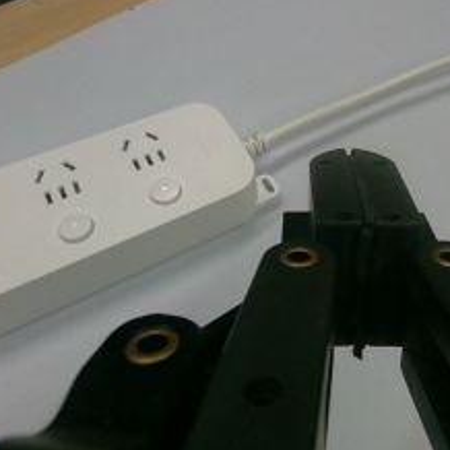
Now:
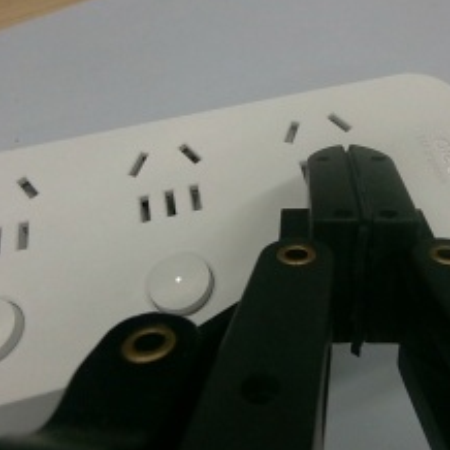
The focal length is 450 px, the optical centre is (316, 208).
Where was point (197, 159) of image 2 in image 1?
[73, 168]
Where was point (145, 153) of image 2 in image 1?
[42, 170]
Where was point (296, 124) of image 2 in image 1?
[128, 141]
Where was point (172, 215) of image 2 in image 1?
[65, 198]
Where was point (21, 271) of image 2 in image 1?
out of view
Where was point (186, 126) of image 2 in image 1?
[64, 151]
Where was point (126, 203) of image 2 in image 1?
[38, 197]
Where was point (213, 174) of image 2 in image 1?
[84, 174]
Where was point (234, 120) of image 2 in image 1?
[92, 144]
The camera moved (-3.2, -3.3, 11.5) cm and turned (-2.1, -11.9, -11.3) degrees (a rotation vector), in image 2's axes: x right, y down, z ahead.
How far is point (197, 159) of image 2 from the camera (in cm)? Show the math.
Same point in image 1: (73, 168)
Lens distortion: small
With the camera's turn undone = (73, 168) rotated by (2.1, 11.9, 11.3) degrees = (194, 121)
Parallax in y = 121 − 159 = -38 px
Pixels from centre = 121 − 208 = -87 px
Depth = (focal length × move down − pixels from centre × move ahead) ÷ parallax = (450 × (-3.3) − (-87) × 11.5) ÷ (-38) = (-1485 − (-1000.5)) ÷ (-38) = -484.5 ÷ (-38) = 12.8 cm
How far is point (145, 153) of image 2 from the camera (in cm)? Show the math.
Same point in image 1: (42, 170)
Lens distortion: small
With the camera's turn undone = (42, 170) rotated by (2.1, 11.9, 11.3) degrees = (168, 118)
Parallax in y = 118 − 153 = -35 px
Pixels from centre = 118 − 208 = -90 px
Depth = (focal length × move down − pixels from centre × move ahead) ÷ parallax = (450 × (-3.3) − (-90) × 11.5) ÷ (-35) = (-1485 − (-1035)) ÷ (-35) = -450 ÷ (-35) = 12.9 cm
